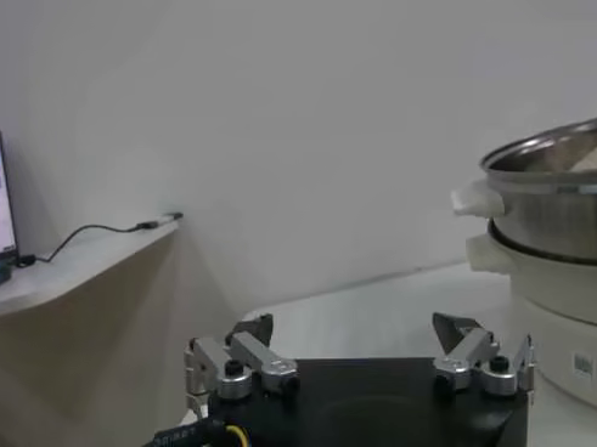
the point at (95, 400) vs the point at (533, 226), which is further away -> The point at (95, 400).
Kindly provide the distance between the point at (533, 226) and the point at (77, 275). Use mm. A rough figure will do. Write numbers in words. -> Five hundred fourteen millimetres.
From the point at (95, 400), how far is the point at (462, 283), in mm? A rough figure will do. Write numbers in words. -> Eight hundred sixty-two millimetres.
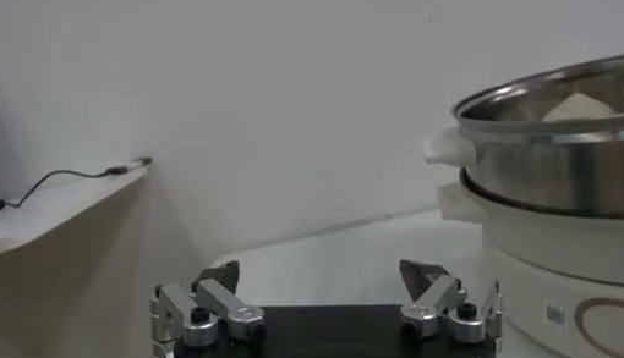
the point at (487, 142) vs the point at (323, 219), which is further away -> The point at (323, 219).
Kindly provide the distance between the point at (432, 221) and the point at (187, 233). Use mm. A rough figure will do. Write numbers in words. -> Four hundred seventy-six millimetres.
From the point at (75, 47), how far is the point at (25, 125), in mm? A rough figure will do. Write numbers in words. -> One hundred ninety-five millimetres.
